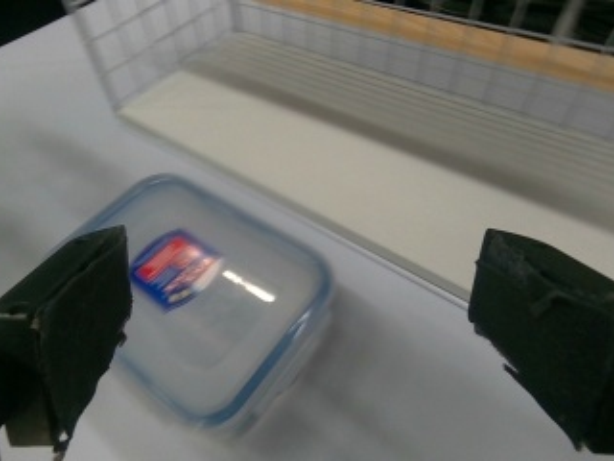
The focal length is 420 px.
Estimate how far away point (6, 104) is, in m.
0.39
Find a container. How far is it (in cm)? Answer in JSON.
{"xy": [233, 285], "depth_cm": 18.0}
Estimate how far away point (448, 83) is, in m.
0.31
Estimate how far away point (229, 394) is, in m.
0.15
